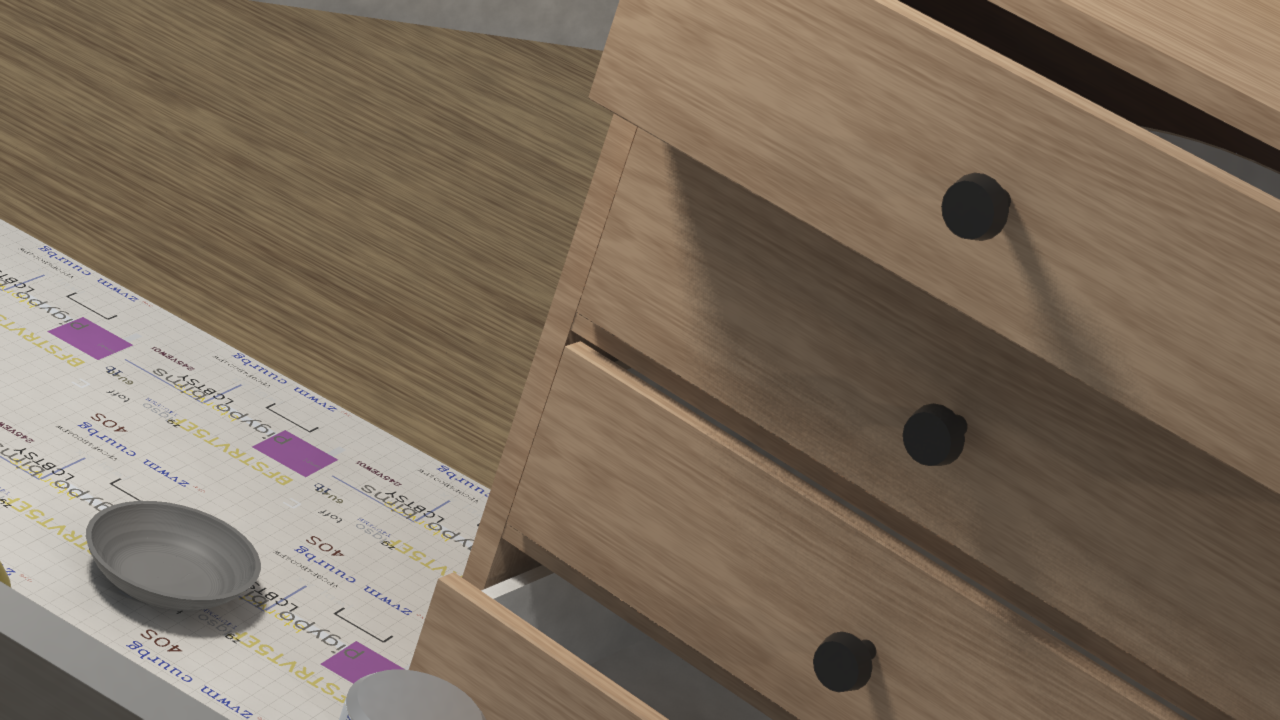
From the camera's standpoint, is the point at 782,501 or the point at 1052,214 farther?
the point at 782,501

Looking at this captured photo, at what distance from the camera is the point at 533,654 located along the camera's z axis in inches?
53.70

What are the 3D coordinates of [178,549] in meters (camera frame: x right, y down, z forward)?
(-0.252, 0.103, 1.556)

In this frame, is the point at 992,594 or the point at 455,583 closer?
the point at 455,583

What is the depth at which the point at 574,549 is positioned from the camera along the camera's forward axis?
1.397 metres

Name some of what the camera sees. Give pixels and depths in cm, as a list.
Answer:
- bowl (172, 554): 155.3 cm

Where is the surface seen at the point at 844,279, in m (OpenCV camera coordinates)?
(0.091, -0.036, 1.278)

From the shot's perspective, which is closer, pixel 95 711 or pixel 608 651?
pixel 95 711

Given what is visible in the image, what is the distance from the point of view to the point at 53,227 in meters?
3.362

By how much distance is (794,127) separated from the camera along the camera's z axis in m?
1.218

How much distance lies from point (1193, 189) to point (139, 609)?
64.7 cm

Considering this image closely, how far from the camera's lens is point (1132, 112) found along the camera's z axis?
138.2 centimetres

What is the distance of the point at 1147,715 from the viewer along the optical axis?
123.2 cm

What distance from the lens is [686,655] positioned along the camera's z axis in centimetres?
138.5

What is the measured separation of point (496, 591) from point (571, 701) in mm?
97

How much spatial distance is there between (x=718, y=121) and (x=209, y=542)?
18.30 inches

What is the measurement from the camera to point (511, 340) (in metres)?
3.470

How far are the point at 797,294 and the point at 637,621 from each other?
203 millimetres
